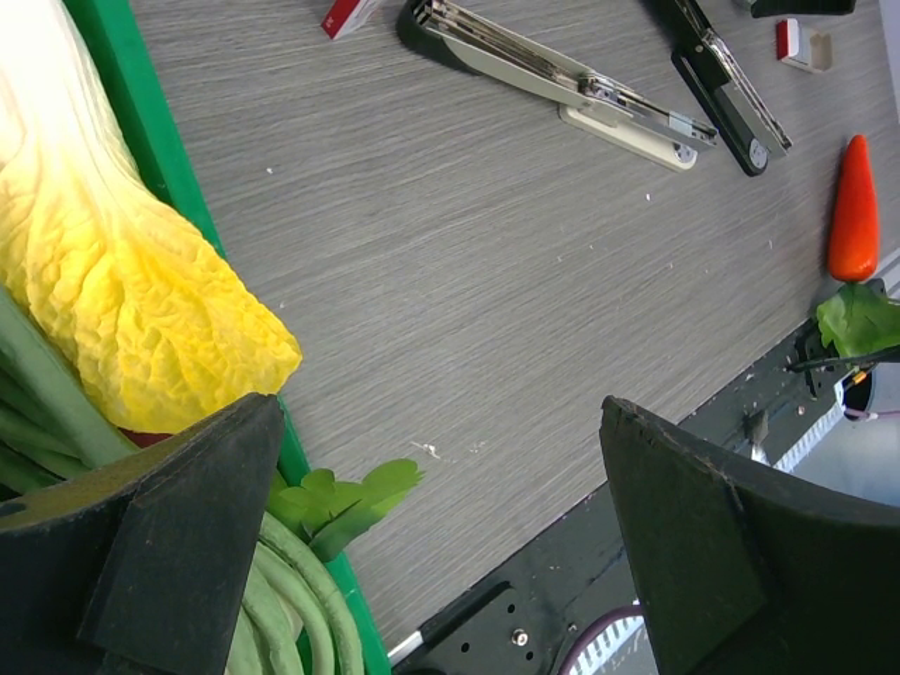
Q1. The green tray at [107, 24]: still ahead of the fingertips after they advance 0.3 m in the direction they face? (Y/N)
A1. N

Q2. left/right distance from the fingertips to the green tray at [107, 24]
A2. My estimate is 125 mm left.

